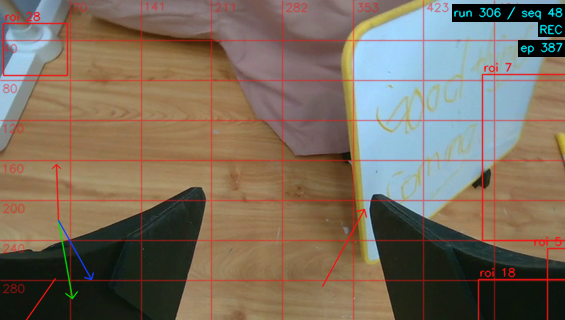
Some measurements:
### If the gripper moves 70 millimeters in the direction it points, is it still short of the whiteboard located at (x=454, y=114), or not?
Yes.

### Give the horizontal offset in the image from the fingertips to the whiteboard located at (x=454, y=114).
Right 179 millimeters.

